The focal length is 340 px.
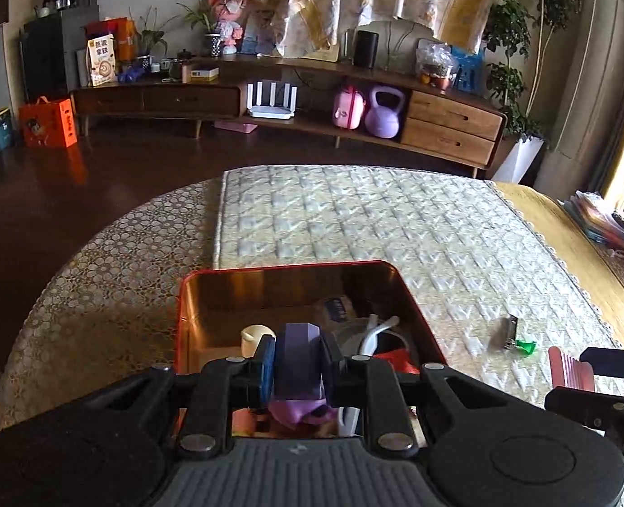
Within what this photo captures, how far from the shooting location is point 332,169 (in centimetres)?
52.7

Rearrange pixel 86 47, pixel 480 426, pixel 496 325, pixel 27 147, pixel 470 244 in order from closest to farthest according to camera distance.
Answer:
pixel 480 426 → pixel 496 325 → pixel 470 244 → pixel 86 47 → pixel 27 147

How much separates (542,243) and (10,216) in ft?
6.346

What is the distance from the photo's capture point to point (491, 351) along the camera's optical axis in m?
0.302

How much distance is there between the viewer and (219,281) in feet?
0.867

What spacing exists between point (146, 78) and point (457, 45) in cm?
172.4

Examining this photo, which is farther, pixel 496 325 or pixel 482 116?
pixel 482 116

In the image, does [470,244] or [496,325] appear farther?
[470,244]

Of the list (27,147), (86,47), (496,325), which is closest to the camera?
(496,325)

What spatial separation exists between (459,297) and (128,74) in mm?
2058

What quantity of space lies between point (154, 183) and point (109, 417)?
152.8 centimetres

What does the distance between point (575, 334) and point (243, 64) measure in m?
1.744

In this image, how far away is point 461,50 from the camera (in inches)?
57.86

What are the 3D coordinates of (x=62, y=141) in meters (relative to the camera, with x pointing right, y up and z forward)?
(-1.536, 0.714, 1.592)

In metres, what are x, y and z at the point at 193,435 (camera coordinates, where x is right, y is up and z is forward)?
(-0.024, -0.037, 0.058)

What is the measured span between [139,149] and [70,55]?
87.0 centimetres

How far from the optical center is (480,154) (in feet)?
5.105

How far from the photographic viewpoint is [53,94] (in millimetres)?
1533

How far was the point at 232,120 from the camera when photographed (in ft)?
5.411

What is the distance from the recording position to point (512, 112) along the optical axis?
4.601 ft

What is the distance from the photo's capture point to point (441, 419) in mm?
66

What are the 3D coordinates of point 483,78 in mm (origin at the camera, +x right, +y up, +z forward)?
(979, 991, 1550)

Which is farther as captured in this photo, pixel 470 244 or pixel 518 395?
pixel 470 244
